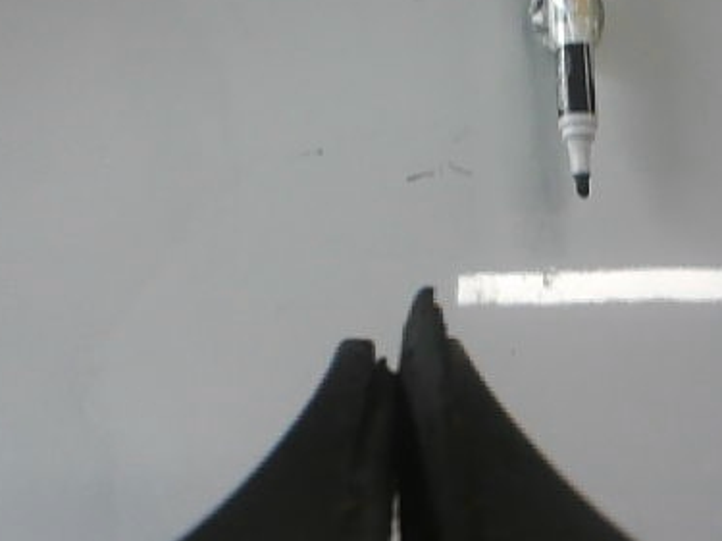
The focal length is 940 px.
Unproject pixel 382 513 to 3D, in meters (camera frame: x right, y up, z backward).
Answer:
(0.002, -0.023, -0.092)

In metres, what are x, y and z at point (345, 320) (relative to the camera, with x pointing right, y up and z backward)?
(-0.006, -0.019, -0.371)

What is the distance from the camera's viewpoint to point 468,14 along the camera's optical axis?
384mm

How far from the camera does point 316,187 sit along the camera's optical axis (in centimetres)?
37.8

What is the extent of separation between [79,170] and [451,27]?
16.1 cm

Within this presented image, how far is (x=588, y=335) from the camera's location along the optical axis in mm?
366

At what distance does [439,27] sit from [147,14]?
0.399 ft

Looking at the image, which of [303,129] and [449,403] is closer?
[449,403]

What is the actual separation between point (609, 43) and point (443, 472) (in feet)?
1.062

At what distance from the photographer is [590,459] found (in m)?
0.361

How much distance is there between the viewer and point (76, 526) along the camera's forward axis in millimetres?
367

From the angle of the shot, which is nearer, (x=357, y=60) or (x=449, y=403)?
(x=449, y=403)

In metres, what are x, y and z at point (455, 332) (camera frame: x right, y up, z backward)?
(0.037, -0.024, -0.370)

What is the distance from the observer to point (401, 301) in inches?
14.61

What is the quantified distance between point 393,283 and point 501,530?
0.966ft

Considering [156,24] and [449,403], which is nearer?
[449,403]

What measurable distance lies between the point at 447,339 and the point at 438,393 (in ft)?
0.041

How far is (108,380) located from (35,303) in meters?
0.042

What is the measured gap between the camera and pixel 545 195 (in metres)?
0.373

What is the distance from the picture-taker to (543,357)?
366mm

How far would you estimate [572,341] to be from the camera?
366 mm
